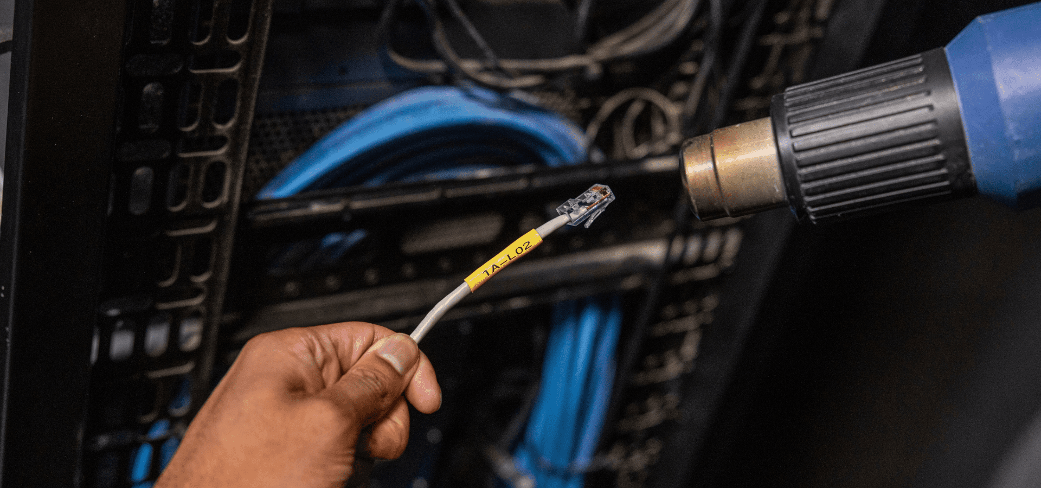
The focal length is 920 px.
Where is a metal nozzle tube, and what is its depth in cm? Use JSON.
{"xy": [733, 171], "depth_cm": 35.0}
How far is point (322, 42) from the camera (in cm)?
56.1
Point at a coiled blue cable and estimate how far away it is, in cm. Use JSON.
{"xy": [432, 140], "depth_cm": 62.1}
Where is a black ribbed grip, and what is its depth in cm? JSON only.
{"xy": [873, 139], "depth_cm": 34.6}
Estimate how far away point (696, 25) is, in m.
0.671
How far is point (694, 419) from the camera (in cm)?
83.6
